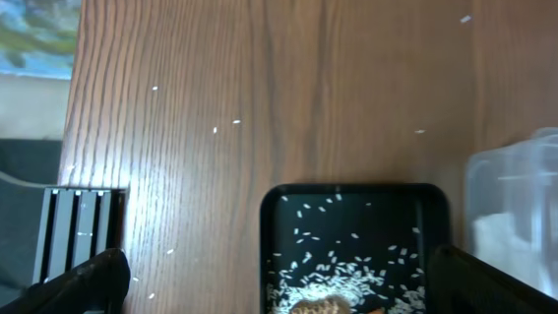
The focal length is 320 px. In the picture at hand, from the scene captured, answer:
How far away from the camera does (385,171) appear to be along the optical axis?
0.350 metres

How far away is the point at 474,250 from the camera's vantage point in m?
0.344

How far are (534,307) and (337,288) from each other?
284mm

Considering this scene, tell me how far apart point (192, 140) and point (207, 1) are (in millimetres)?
155

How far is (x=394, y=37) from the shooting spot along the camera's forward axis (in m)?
0.367

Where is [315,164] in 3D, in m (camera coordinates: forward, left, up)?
(0.342, -0.039, -0.008)

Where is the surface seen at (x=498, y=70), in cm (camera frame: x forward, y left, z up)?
(37.9, -26.4, 10.4)

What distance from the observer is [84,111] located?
1.052 feet

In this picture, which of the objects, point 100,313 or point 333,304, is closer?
point 100,313

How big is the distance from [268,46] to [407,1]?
0.180 meters

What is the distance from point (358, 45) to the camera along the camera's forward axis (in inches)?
14.22

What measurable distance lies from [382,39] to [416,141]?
123 millimetres

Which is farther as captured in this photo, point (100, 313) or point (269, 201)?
point (269, 201)

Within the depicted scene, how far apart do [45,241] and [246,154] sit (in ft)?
0.657

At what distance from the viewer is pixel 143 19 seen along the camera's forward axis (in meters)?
0.337

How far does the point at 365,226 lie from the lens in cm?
33.8

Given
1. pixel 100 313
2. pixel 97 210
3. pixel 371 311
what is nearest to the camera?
pixel 100 313

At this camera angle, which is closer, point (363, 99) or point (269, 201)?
point (269, 201)

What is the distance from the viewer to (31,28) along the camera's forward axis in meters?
0.690

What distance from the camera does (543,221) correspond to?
362 millimetres

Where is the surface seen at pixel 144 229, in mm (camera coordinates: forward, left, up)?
(316, 133, -72)

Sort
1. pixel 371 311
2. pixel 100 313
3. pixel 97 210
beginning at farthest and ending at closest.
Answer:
1. pixel 371 311
2. pixel 97 210
3. pixel 100 313

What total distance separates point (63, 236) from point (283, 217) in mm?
206
